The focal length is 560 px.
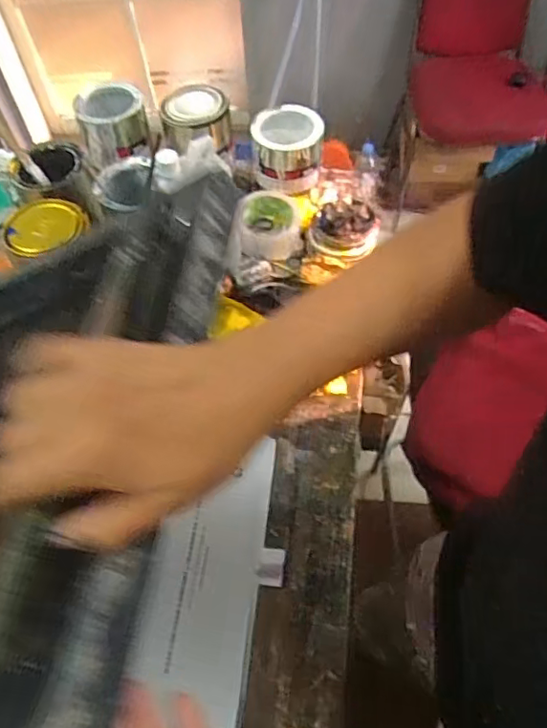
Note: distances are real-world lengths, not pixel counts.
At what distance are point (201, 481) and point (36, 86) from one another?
2.42 m

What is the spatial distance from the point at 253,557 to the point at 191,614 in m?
0.09

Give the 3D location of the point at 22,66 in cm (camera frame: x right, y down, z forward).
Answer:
(-94.2, -111.8, 210.2)

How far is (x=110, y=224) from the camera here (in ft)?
2.54

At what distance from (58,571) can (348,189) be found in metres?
0.87

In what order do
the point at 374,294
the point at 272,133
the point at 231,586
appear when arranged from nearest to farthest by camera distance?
the point at 374,294 < the point at 231,586 < the point at 272,133

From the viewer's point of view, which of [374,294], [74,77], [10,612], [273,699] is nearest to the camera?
[10,612]

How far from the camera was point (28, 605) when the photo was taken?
0.818 feet

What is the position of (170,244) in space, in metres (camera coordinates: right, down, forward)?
(-0.074, -0.086, 0.403)

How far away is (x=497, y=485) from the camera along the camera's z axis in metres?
0.97

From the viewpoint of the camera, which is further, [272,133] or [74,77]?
[74,77]

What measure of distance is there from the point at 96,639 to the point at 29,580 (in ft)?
0.14

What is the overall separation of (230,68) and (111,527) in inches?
99.71

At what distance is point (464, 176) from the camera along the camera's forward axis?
198.5cm

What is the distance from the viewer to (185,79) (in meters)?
2.38

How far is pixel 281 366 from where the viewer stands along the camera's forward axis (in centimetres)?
29.1

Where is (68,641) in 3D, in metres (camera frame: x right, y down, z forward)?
(-0.093, 0.126, 0.254)

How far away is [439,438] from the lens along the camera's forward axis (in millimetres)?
971

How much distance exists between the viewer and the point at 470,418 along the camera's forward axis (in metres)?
0.96

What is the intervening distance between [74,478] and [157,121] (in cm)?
74.6

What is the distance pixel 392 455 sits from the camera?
148.4cm

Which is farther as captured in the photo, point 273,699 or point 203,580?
point 203,580

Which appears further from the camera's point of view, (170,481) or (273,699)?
(273,699)
